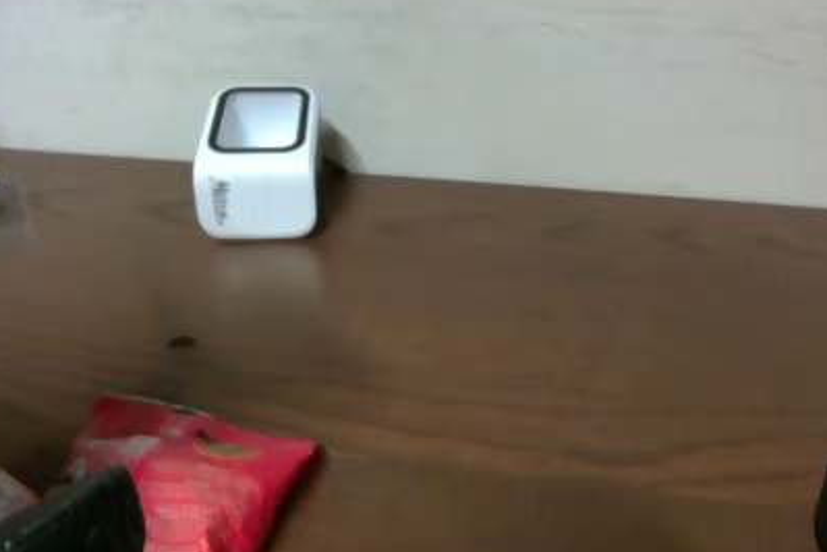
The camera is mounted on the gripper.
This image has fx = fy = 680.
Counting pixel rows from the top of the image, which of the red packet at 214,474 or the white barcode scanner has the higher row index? the red packet
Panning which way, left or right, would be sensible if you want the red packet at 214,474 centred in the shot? left
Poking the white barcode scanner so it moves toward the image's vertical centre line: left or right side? left
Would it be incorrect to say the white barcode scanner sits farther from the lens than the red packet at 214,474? no
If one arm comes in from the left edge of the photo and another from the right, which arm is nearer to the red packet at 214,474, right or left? left
